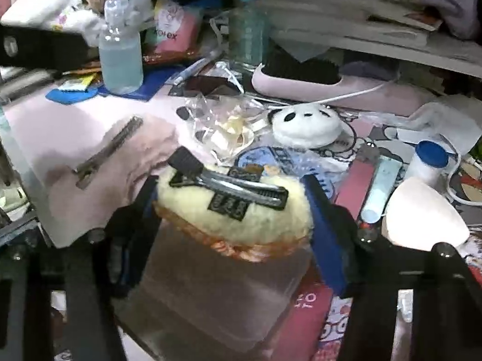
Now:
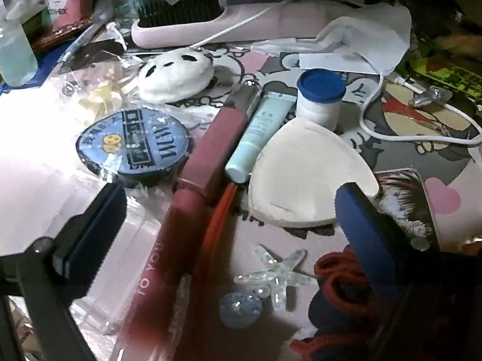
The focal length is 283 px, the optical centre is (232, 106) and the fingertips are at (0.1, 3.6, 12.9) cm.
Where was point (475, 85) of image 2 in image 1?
out of view
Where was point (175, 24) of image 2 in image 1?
[299, 80]
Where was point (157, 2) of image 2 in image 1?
[278, 55]
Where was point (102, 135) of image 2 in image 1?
[260, 164]
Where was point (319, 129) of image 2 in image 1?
[429, 188]
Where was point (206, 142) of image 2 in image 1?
[349, 186]
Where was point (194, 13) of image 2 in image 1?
[317, 74]
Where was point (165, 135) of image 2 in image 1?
[315, 174]
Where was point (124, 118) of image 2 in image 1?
[274, 153]
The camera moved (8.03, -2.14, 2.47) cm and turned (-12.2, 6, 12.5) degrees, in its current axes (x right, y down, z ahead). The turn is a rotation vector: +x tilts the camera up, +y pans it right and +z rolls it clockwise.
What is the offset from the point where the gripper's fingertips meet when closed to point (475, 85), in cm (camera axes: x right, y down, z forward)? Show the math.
In image 1: out of view, so can't triangulate
Estimated depth ≈ 16.4 cm
Right of the camera ≈ 19.5 cm
Down from the camera ≈ -1.7 cm
Offset = (right, down, depth) - fingertips = (19.5, -1.7, 16.4) - (0.1, 3.6, 12.9) = (19.4, -5.3, 3.5) cm
Between the fingers? no
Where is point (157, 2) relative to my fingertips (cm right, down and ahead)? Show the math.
In image 1: (278, 55)
Lens distortion: too large to triangulate
Estimated depth ≈ 26.3 cm
Right of the camera ≈ -7.5 cm
Down from the camera ≈ -10.4 cm
Offset = (right, down, depth) - fingertips = (-7.5, -10.4, 26.3) - (0.1, 3.6, 12.9) = (-7.6, -14.0, 13.4) cm
Between the fingers? no
